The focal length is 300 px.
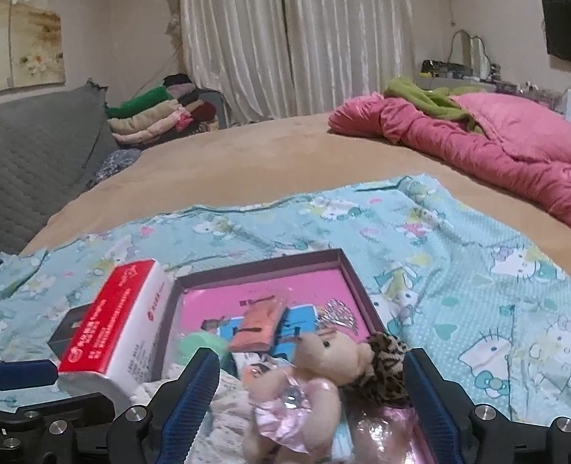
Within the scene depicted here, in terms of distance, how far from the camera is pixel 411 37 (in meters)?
2.500

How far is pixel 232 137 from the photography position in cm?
147.0

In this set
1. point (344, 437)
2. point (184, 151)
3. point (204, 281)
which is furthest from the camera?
point (184, 151)

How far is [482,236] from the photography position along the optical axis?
1.309ft

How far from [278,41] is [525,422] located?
119.69 inches

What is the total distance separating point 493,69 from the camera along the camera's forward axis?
197.2cm

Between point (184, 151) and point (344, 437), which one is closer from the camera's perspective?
point (344, 437)

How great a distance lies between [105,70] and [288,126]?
1.985 meters

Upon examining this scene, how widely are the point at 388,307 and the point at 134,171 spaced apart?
4.191ft

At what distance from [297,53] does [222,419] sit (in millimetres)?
2970

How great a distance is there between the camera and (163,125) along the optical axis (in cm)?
178.1

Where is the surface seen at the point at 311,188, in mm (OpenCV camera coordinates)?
(58, -102, 686)

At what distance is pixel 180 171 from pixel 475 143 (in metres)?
0.937

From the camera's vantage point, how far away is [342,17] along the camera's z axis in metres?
2.362

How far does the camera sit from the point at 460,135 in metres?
0.713

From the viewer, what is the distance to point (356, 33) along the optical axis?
8.070 ft

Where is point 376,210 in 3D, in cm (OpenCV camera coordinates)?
(16.8, -4.3, 54.2)

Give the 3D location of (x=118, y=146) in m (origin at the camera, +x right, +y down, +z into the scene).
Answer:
(-1.119, -0.601, 1.739)

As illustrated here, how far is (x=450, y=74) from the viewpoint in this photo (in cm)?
250.3

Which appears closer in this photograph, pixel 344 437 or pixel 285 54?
pixel 344 437

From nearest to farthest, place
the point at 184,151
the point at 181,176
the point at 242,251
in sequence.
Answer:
the point at 242,251
the point at 181,176
the point at 184,151

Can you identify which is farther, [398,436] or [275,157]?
[275,157]

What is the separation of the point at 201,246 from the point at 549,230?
65.5 cm
